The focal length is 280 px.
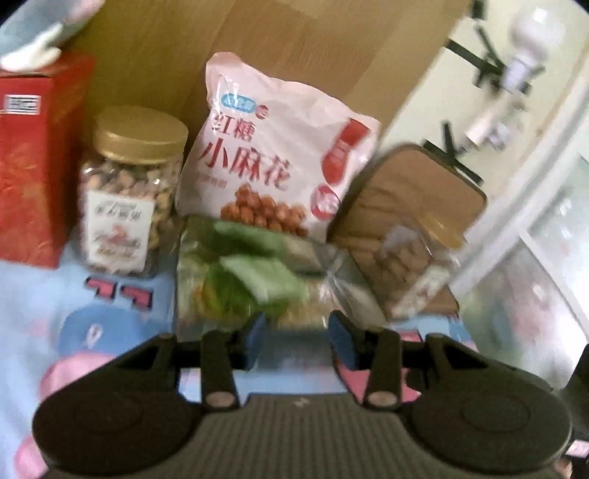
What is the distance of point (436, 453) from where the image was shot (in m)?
0.040

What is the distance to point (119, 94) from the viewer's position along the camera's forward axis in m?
0.208

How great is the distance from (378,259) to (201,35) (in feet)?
1.242

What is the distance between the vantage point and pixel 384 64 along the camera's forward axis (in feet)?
0.891

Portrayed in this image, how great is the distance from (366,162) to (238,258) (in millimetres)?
249

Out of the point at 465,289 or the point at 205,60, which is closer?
the point at 205,60

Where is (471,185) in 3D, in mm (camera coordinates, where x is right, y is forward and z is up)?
(338, 459, 137)

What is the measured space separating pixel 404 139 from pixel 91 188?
39.9 cm

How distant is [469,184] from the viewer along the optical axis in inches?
17.91

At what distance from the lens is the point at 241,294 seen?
20.7 cm

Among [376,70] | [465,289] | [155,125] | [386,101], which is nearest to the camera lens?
[155,125]

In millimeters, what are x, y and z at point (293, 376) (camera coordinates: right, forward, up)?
(-8, 257, -123)

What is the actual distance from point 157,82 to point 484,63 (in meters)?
0.467

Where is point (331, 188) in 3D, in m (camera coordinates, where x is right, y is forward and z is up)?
(0.036, 0.323, 0.078)

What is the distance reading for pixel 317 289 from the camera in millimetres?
261

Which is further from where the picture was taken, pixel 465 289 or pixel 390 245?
pixel 465 289

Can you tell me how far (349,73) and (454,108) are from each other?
198mm

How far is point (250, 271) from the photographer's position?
23.2 centimetres

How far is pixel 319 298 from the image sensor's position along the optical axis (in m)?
0.250

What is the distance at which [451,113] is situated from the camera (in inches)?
13.74

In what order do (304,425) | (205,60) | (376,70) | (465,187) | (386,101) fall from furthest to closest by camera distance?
(465,187) → (386,101) → (376,70) → (205,60) → (304,425)

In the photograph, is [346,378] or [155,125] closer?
[155,125]

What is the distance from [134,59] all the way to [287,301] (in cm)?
29.1
